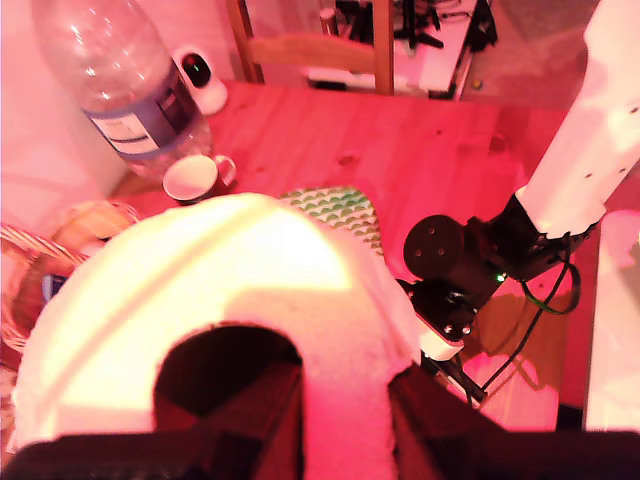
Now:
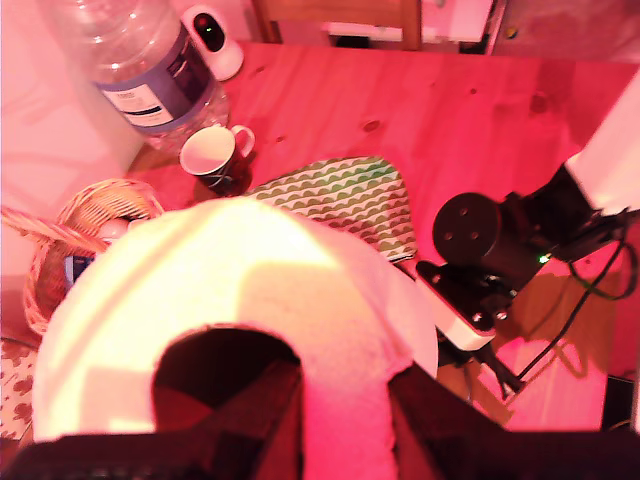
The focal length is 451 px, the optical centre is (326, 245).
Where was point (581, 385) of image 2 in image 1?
[537, 397]
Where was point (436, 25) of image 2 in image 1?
[407, 74]
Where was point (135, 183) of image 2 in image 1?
[119, 205]
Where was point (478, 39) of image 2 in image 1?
[446, 88]
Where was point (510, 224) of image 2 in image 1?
[467, 242]
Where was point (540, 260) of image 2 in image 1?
[498, 279]
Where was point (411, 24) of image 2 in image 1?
[384, 72]
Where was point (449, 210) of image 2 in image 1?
[419, 230]
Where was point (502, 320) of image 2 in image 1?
[466, 335]
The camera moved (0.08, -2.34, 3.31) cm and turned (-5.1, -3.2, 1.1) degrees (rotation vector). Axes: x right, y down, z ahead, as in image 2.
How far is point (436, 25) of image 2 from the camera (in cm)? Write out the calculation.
In image 1: (407, 74)
Lens distortion: small
With the camera's turn undone = (407, 74) rotated by (5.1, 3.2, -1.1) degrees = (433, 22)
Disparity in x = 433 - 436 = -3 px, too small to triangulate
Depth ≈ 135.2 cm
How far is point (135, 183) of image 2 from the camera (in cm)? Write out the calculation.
In image 1: (119, 205)
Lens distortion: small
With the camera's turn undone = (119, 205) rotated by (5.1, 3.2, -1.1) degrees = (146, 169)
Disparity in y = 169 - 183 = -14 px
Pixels from centre = 169 - 245 = -76 px
Depth = (focal length * move down - pixels from centre * move ahead) / disparity = (451 * (-2.34) - (-76) * 3.31) / (-14) = (-1055.34 - (-251.56)) / (-14) = -803.78 / (-14) = 57.4 cm
